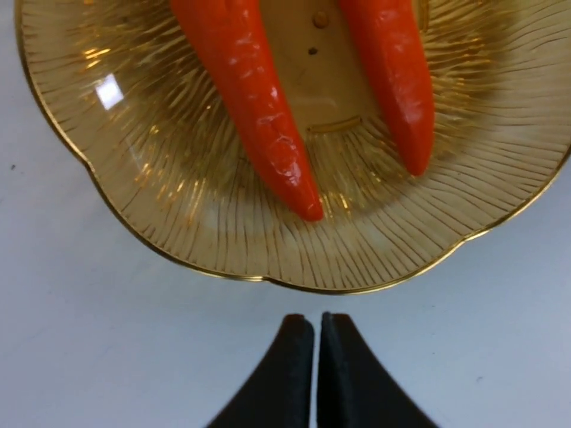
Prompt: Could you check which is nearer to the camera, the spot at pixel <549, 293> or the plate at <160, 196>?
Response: The plate at <160, 196> is nearer.

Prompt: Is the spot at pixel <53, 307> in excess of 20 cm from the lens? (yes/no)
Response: yes

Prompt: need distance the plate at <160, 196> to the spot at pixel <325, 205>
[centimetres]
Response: roughly 8 cm

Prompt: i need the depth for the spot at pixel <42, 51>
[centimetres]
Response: Roughly 22 cm.

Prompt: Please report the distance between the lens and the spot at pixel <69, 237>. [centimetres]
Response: Looks like 27 cm.

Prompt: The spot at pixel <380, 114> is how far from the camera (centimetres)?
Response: Close to 27 cm.

